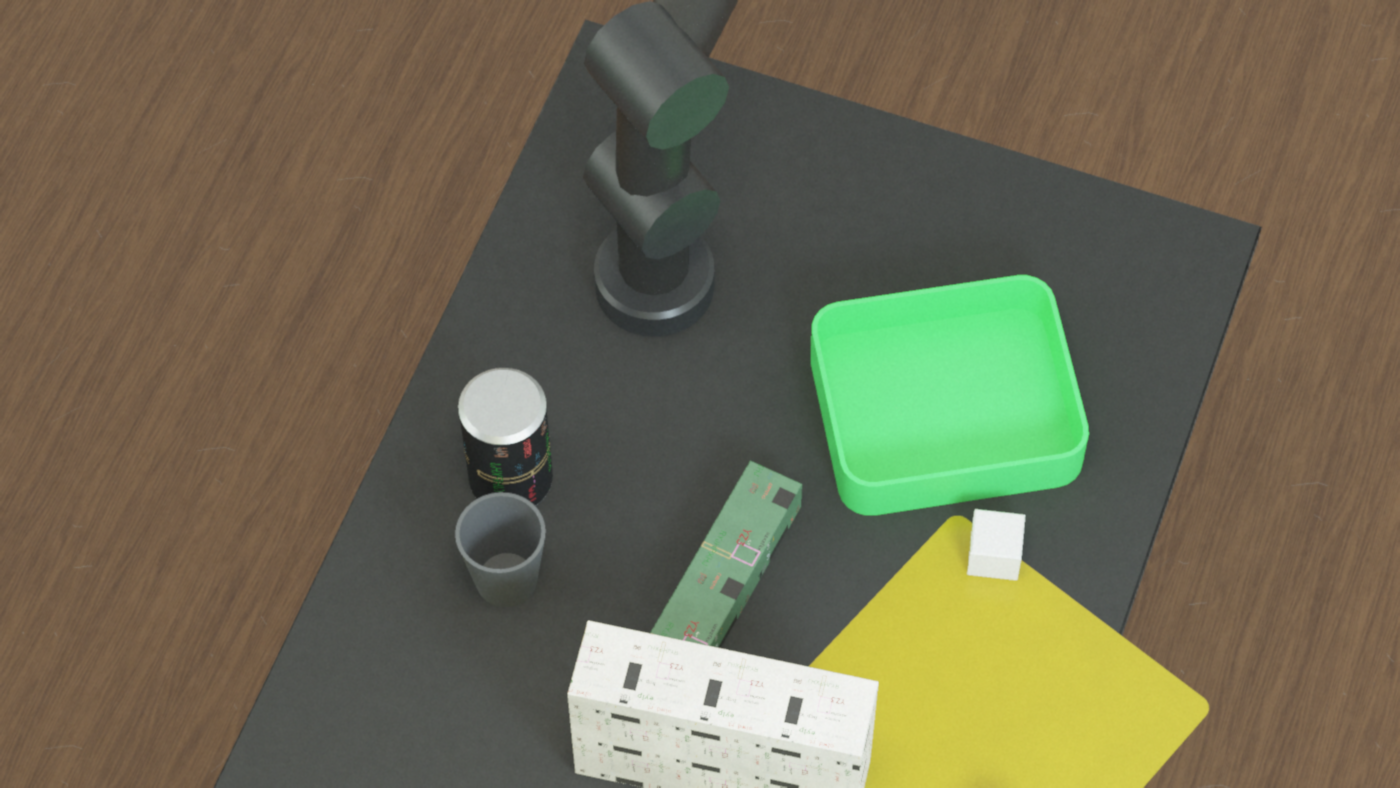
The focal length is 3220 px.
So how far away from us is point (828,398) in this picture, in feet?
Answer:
Roughly 8.3 feet from the viewpoint.
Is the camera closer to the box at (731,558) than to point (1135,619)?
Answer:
Yes.
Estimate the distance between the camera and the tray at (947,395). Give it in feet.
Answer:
Around 8.4 feet.
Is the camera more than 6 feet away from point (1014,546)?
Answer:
Yes.
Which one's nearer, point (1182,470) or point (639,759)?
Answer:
The closer one is point (639,759).
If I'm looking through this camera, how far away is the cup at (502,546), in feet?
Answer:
The cup at (502,546) sits about 8.2 feet away.
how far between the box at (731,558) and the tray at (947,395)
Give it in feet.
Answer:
Around 0.8 feet, point to point.
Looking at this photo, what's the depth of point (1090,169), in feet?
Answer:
Roughly 11.6 feet from the viewpoint.
